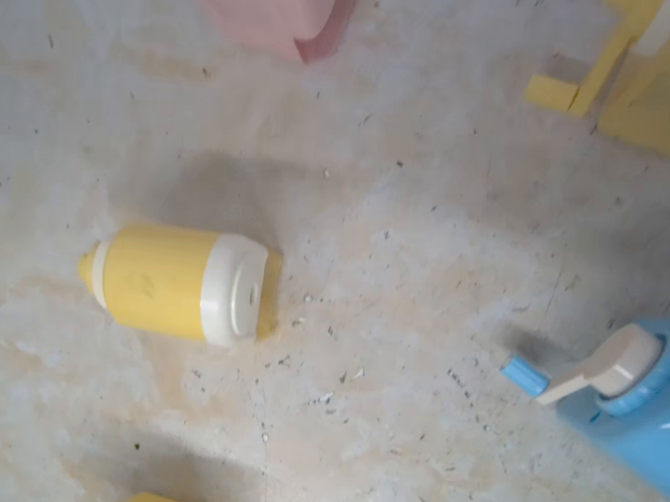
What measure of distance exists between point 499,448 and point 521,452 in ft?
0.03

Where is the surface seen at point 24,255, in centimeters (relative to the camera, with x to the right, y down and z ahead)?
(-19.9, 0.2, 29.2)

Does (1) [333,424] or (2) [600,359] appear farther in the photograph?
(1) [333,424]

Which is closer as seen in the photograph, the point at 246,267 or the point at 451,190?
the point at 246,267

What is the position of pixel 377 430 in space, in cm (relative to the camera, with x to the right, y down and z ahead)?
(2.2, 9.1, 26.0)

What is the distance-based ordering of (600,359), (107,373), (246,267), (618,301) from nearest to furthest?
(600,359), (246,267), (618,301), (107,373)

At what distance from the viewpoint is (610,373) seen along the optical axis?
0.612 feet

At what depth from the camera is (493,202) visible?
0.26 meters

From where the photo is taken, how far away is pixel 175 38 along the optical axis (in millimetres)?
286

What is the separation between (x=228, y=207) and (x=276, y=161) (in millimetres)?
35

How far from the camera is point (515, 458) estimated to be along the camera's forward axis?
25.2cm

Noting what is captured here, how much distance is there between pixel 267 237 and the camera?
0.895 ft

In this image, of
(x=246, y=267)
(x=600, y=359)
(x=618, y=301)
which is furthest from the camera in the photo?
(x=618, y=301)

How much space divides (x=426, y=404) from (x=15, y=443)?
0.873 ft

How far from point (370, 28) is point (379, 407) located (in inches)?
7.13

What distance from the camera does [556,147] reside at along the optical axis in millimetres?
259

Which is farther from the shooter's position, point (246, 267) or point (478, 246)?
point (478, 246)

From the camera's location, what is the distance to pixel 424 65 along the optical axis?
0.27 metres

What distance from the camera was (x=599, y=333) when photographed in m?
0.25

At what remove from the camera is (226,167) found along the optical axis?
0.912 feet

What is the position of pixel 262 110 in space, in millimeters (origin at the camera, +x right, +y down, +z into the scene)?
(-41, -69, 277)

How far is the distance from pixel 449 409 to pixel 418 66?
0.530ft

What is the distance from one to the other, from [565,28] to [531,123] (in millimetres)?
40
